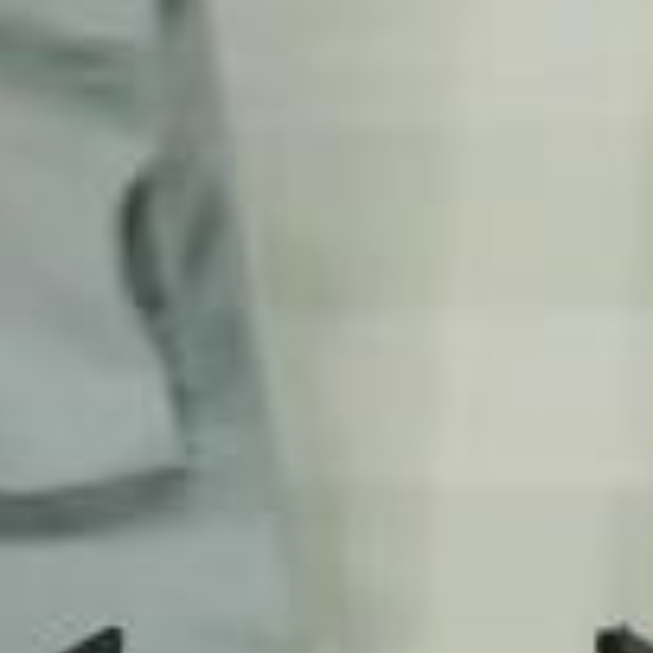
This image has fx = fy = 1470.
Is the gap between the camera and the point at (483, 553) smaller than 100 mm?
no
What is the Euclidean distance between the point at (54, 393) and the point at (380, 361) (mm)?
~75 mm
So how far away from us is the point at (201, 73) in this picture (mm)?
~315 mm
